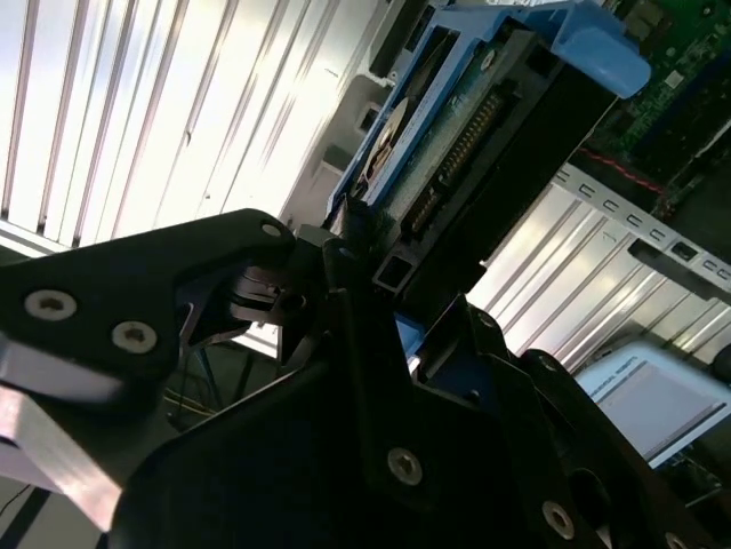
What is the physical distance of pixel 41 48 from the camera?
16.67 inches

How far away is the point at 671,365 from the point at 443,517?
634mm

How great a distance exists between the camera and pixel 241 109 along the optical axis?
1.475 feet

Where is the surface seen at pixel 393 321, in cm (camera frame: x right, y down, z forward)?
(0.6, 1.1, 9.9)

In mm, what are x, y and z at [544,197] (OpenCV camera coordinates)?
(196, -80, 491)

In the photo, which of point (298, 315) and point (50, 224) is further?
point (50, 224)

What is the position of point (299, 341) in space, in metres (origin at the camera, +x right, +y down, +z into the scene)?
(-0.017, 0.018, 0.118)

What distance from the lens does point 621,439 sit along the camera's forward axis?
4.07 inches

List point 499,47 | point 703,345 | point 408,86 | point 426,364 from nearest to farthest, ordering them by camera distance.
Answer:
point 499,47 < point 426,364 < point 408,86 < point 703,345

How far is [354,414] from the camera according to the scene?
7.3cm

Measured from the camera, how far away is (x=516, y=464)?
0.079 meters

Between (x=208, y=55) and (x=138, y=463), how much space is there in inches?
17.46

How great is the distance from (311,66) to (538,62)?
37.4 centimetres

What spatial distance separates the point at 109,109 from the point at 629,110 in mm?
513

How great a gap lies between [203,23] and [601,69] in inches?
16.43

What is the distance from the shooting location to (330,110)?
17.70 inches

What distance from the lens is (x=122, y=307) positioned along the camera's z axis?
7.3 centimetres

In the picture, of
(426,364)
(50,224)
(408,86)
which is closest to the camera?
(426,364)

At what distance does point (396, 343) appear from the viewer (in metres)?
0.092

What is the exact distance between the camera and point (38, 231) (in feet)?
1.734

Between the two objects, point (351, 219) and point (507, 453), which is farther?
point (351, 219)

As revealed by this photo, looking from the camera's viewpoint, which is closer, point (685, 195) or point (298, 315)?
point (298, 315)
